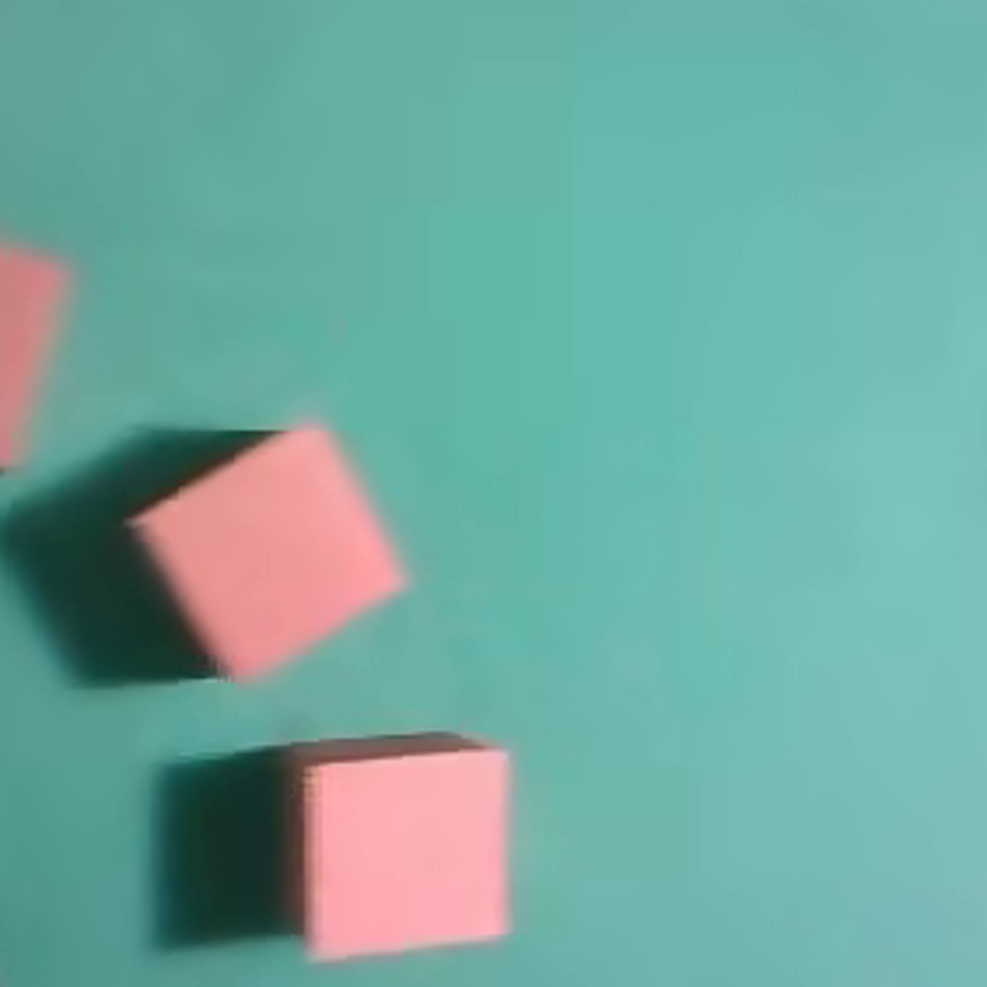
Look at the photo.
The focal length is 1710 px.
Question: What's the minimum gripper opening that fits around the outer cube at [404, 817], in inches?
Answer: 1.3 in or so.

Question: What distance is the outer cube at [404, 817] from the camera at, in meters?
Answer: 0.271 m from the camera.

